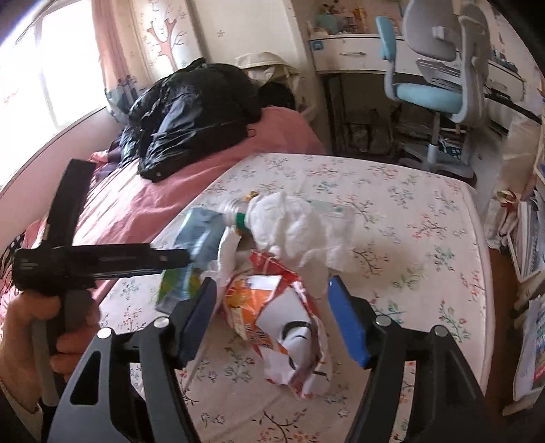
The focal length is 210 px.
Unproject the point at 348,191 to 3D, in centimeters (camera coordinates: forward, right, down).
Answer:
(31.4, 12.1, -5.9)

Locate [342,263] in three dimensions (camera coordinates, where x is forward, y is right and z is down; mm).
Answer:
(182, 64, 32)

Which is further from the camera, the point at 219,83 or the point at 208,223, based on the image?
the point at 219,83

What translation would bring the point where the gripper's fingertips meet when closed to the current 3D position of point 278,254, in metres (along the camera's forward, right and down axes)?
(0.070, 0.005, -0.012)

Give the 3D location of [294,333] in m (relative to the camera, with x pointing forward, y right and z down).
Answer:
(0.118, 0.014, 0.065)

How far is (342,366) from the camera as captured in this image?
144 mm

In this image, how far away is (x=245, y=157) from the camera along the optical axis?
49.5cm

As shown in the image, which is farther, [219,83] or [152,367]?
[219,83]

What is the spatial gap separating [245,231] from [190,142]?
334 millimetres

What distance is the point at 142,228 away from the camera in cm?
33.6

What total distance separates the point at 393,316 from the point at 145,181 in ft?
1.736

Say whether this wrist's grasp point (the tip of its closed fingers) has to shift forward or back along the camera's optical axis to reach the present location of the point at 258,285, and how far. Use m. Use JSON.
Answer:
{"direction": "forward", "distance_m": 0.025}

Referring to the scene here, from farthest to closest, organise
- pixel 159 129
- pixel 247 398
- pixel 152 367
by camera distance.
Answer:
pixel 159 129 > pixel 247 398 > pixel 152 367

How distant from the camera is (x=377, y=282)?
19.5 centimetres

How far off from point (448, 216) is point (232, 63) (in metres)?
1.298

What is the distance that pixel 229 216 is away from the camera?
0.249 meters

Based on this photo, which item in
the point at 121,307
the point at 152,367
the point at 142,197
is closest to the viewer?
the point at 152,367

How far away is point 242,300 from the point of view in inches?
5.90

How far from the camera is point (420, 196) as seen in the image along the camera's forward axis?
26.5 cm

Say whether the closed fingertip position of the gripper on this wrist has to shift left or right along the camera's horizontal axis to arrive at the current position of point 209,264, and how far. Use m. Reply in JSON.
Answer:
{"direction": "left", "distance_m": 0.060}

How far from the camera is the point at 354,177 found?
1.099 ft

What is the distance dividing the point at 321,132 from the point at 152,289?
113.8cm

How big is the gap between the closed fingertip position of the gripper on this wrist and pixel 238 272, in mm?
60

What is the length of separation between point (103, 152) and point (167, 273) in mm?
1215

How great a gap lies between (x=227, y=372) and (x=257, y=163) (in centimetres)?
40.3

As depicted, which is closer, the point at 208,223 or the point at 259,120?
the point at 208,223

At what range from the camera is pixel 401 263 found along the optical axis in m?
0.201
